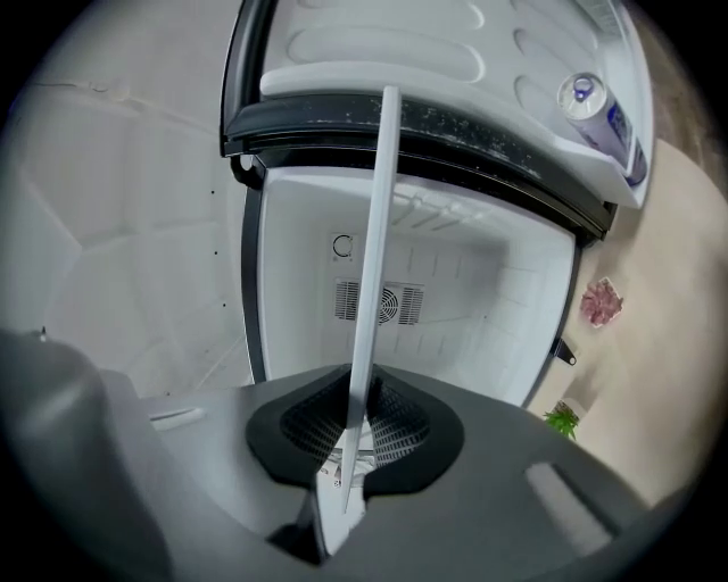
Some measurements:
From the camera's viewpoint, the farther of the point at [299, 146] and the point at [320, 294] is the point at [320, 294].
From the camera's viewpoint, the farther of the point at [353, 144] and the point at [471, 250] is the point at [471, 250].
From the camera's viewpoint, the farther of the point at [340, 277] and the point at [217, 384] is the point at [217, 384].
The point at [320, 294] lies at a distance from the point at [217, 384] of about 150.9 in.
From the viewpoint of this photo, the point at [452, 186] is 5.4 in away.
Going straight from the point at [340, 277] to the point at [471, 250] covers 12.0 in.
